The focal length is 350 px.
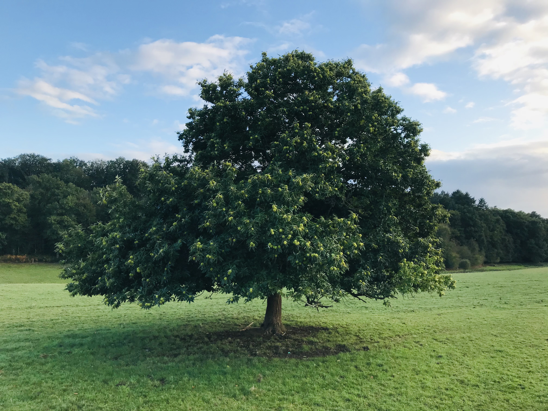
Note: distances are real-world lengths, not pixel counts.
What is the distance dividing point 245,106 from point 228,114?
31.4 inches

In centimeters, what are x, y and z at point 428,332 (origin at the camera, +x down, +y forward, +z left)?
(681, 1873, -825)

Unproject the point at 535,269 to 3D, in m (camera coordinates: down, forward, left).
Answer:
(11.80, 64.31, -48.09)

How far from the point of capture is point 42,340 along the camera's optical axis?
16.6 meters

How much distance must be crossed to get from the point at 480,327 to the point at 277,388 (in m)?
14.6

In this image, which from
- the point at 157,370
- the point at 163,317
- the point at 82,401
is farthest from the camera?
the point at 163,317

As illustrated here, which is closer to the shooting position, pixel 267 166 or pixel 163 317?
pixel 267 166

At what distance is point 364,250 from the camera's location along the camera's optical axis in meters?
13.1

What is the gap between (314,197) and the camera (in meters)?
12.5

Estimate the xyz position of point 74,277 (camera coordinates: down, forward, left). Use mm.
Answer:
(2714, 13273, 7559)

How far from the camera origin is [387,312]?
1025 inches

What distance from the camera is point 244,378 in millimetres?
11711

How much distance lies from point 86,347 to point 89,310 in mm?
12007

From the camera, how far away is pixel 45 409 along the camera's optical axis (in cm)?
944

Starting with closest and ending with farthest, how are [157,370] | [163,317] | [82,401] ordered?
1. [82,401]
2. [157,370]
3. [163,317]

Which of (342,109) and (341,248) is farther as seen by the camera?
(342,109)

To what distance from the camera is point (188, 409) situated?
9.58 metres

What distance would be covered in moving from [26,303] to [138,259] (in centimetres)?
2382

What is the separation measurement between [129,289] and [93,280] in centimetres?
208

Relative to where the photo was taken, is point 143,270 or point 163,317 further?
point 163,317

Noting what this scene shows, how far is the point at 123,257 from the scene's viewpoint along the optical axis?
12164 millimetres

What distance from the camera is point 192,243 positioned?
36.8 ft

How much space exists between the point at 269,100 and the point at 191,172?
4514 mm
